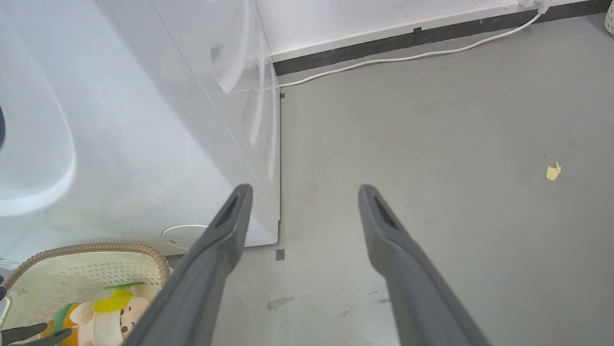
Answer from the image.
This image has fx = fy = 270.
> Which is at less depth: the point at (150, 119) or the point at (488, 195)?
The point at (150, 119).
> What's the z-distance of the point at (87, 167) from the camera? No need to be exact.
255 millimeters.
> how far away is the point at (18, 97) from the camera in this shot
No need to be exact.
209 millimeters.
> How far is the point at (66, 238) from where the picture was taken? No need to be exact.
388 millimeters.
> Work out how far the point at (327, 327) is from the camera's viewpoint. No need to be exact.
392 millimeters.
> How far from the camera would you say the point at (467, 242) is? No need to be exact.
431 millimeters.
